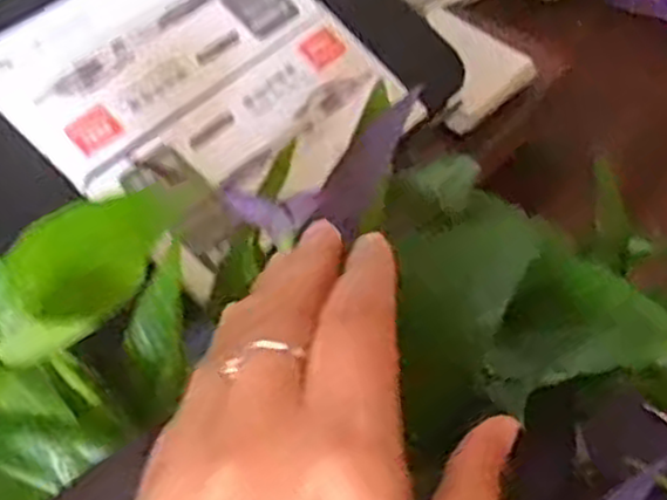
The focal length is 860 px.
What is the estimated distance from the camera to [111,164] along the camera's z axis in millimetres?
398

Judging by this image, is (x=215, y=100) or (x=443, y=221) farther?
(x=215, y=100)

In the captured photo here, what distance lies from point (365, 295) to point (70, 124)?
0.746 feet

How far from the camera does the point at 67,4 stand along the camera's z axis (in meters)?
0.42

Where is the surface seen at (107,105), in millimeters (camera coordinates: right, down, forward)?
(-97, -63, 406)

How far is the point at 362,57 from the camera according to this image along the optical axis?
43.6cm

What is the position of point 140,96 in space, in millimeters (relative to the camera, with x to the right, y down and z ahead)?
(-84, -68, 411)

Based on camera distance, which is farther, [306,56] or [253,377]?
[306,56]

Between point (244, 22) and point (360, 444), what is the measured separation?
30.1 cm

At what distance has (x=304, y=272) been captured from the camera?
235 mm

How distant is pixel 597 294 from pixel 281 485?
16.0cm

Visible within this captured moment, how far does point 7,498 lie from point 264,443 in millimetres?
137

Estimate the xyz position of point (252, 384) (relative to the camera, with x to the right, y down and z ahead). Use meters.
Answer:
(-0.018, 0.031, 0.200)

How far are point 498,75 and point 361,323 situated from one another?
396 mm

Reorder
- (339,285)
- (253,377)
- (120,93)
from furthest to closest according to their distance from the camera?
1. (120,93)
2. (339,285)
3. (253,377)

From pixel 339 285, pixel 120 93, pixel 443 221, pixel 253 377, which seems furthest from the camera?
pixel 120 93

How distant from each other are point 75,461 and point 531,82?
0.40 metres

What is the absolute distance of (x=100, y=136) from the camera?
40.1 cm

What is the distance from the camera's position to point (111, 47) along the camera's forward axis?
0.42 metres

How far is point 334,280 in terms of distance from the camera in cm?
22.7

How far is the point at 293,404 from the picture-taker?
0.19 m

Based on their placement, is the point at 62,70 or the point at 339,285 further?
the point at 62,70

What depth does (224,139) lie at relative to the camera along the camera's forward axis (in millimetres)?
411
